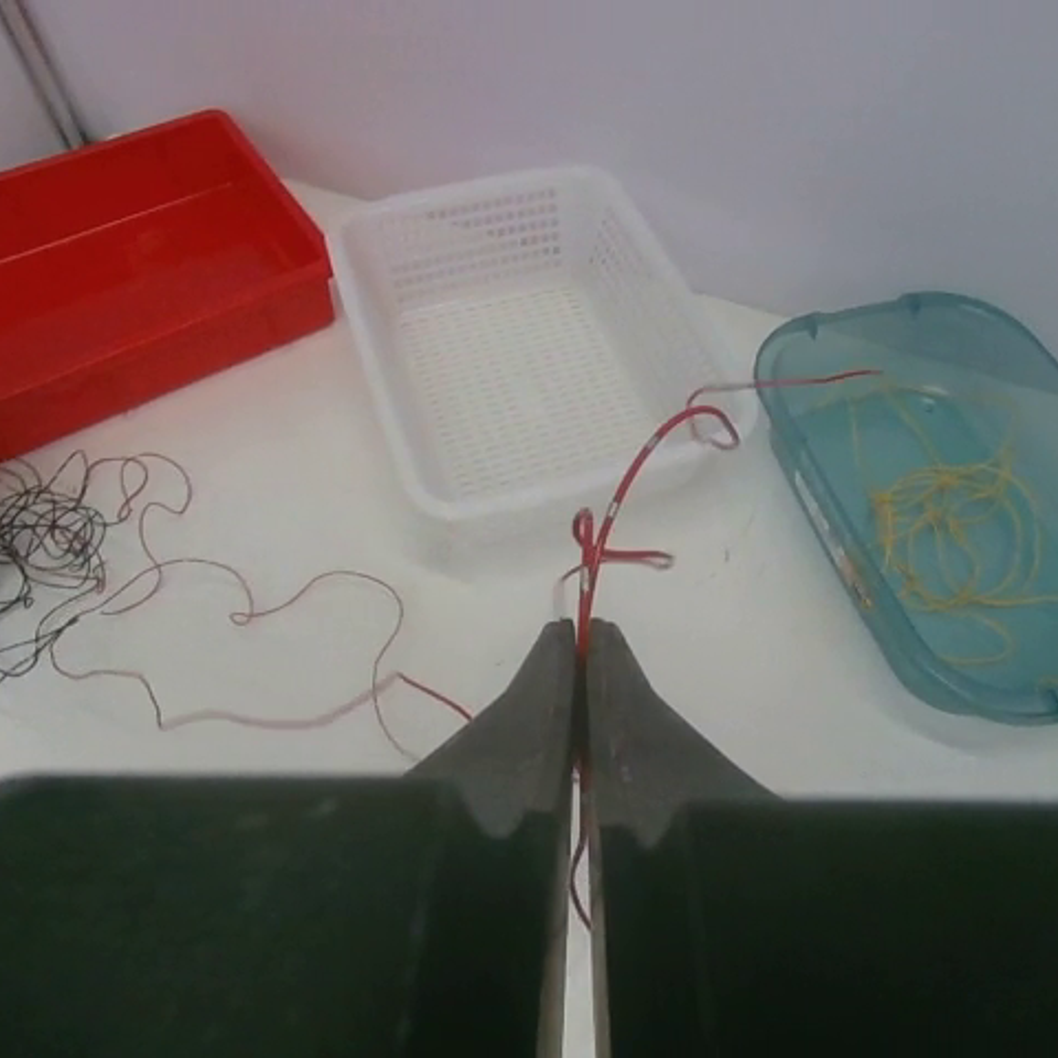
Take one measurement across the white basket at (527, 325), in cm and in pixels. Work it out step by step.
Actual size ~ 27.2 cm
Opposite edges: (373, 397), (689, 292)
Size in pixels = sqrt((689 - 373)**2 + (397 - 292)**2) = 333 px
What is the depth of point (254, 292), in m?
0.719
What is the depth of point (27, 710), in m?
0.595
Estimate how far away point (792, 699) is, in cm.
62.0
